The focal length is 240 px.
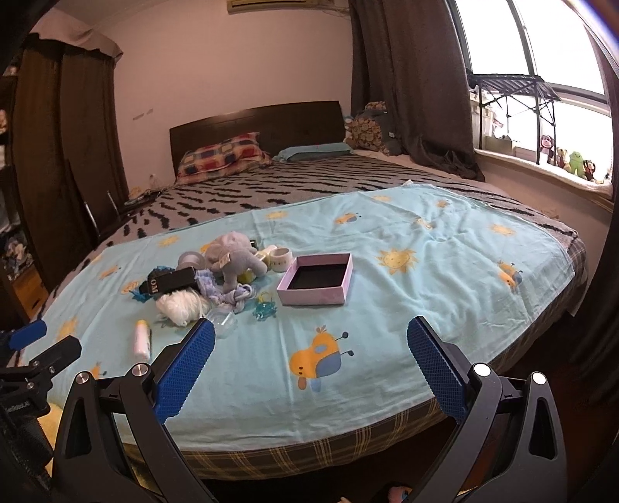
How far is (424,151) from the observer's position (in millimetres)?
1147

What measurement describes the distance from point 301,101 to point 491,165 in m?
1.572

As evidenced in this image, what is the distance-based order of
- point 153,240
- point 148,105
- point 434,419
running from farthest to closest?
point 148,105, point 153,240, point 434,419

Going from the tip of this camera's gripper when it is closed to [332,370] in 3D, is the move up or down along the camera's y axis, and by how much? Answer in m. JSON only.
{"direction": "down", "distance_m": 0.065}

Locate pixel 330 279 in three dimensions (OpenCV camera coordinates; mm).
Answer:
(25, 29, 282)

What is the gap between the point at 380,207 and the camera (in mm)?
544

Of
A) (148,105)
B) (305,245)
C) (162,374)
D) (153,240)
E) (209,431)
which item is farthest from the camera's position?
(148,105)

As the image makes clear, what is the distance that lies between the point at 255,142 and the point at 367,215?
56.63 inches

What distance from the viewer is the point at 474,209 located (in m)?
0.496

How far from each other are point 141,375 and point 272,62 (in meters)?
2.250

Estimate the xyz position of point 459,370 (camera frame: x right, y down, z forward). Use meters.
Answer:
(0.051, 0.039, 0.063)

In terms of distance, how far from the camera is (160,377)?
0.061 metres

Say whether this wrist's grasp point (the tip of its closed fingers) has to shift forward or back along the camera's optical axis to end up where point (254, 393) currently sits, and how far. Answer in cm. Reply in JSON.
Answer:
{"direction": "forward", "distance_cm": 5.0}

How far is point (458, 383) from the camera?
0.058 metres

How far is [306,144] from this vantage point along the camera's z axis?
185.5 cm

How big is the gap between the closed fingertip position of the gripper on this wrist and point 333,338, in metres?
0.101

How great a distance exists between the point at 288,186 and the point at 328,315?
718mm

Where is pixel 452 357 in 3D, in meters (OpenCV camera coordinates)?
(0.052, 0.037, 0.069)

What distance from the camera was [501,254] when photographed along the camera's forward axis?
0.958 ft

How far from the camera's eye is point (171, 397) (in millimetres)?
62

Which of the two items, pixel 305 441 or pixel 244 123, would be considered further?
pixel 244 123

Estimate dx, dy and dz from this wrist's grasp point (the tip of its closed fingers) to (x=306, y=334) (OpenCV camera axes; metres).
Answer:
(-0.004, 0.043, 0.098)

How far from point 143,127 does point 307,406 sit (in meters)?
2.305

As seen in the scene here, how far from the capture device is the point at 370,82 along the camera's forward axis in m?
1.629

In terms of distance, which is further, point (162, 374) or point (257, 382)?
point (257, 382)

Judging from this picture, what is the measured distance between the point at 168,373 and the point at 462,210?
0.621 meters

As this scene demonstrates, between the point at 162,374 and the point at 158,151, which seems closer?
the point at 162,374
